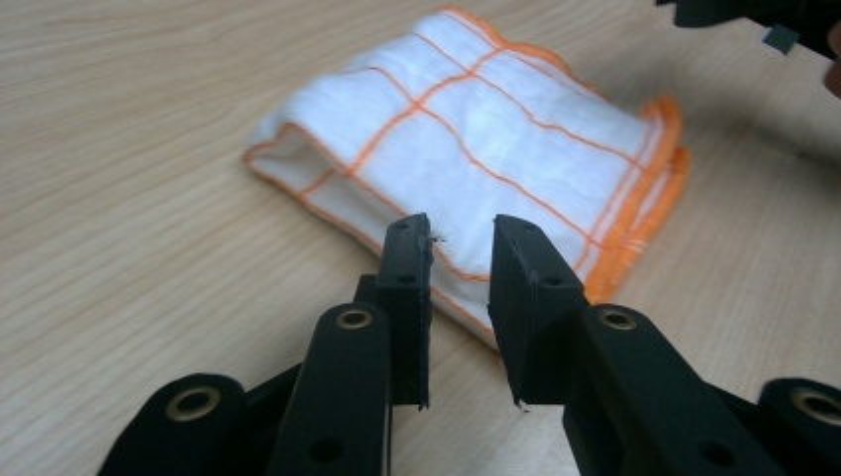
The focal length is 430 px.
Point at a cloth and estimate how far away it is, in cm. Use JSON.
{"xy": [457, 129], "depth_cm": 16.2}
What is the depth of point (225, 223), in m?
0.15
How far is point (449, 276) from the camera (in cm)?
13.7
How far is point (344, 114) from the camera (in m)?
0.14
